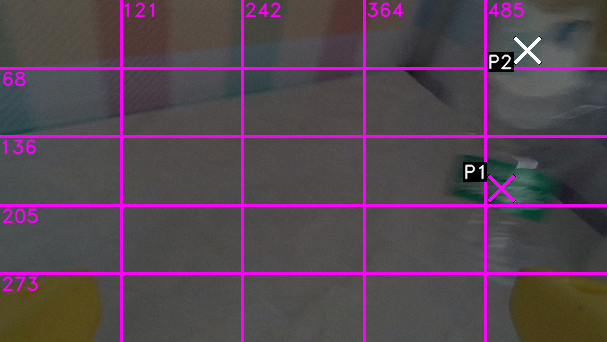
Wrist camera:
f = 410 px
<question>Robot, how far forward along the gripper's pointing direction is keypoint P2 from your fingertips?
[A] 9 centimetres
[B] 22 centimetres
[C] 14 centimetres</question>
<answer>[A]</answer>
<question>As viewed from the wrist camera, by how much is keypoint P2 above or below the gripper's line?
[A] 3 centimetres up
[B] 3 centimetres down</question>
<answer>[A]</answer>
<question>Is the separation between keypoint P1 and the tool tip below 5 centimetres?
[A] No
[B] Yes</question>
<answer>[A]</answer>
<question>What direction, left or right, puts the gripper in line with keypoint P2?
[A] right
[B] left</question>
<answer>[A]</answer>
